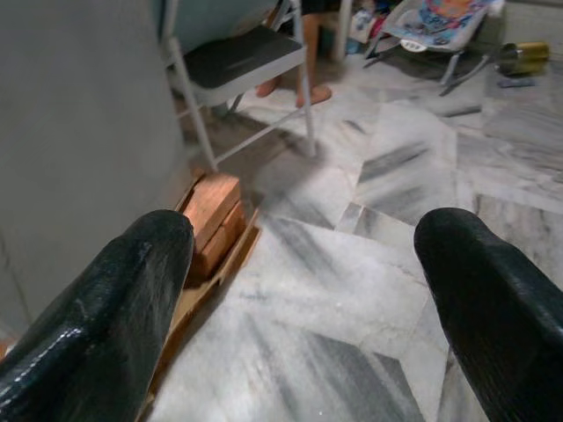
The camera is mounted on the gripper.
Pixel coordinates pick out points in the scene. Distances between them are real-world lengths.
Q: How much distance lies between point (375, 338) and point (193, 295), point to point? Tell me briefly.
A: Point (375, 338) and point (193, 295) sit about 43.9 cm from each other.
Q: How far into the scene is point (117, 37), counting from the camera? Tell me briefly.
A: The z-distance from the camera to point (117, 37) is 49.5 cm.
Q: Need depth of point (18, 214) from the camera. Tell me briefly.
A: Point (18, 214) is at a depth of 40.8 cm.
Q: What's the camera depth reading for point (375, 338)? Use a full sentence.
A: From the viewpoint of this photo, point (375, 338) is 82.5 cm away.
